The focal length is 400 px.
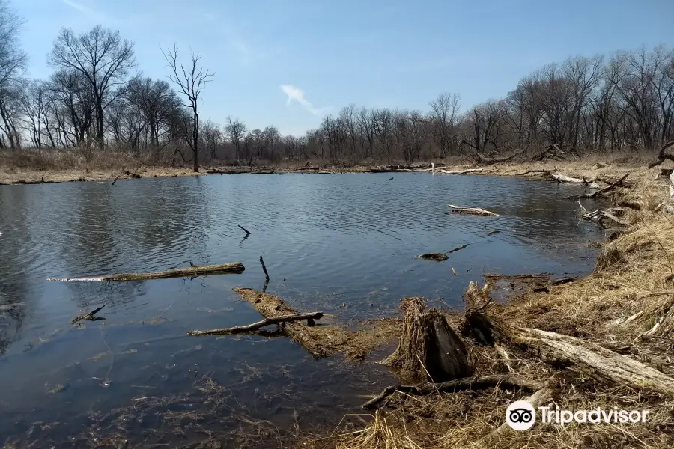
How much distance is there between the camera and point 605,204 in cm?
2133

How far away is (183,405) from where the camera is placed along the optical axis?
4.77 meters

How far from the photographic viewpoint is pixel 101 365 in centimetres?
570

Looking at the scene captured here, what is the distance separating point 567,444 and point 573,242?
39.2 feet

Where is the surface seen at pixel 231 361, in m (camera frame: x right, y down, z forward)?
(-1.54, 2.00, 5.80)

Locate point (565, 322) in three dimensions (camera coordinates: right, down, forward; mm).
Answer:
(3408, 1456, 5922)

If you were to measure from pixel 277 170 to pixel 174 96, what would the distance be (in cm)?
2428

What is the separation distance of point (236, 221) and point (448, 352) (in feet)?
47.2

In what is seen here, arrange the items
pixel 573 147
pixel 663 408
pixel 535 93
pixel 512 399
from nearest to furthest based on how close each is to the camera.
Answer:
pixel 663 408 < pixel 512 399 < pixel 573 147 < pixel 535 93

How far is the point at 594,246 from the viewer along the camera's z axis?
12.5 meters

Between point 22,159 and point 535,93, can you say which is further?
point 535,93

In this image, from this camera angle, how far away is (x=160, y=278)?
962cm

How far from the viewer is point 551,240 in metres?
13.8

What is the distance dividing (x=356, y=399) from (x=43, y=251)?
11626 millimetres

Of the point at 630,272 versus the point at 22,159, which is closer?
the point at 630,272

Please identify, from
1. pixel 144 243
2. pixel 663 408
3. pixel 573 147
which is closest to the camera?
pixel 663 408

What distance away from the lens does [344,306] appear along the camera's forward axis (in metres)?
7.94

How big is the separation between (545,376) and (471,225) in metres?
12.9

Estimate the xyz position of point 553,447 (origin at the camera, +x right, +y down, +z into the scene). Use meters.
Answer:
(1.68, 1.73, 3.09)

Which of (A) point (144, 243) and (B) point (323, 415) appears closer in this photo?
(B) point (323, 415)

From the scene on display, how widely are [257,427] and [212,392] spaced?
0.98 meters

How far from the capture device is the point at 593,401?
3.58 meters

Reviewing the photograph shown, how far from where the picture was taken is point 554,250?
12.4 metres
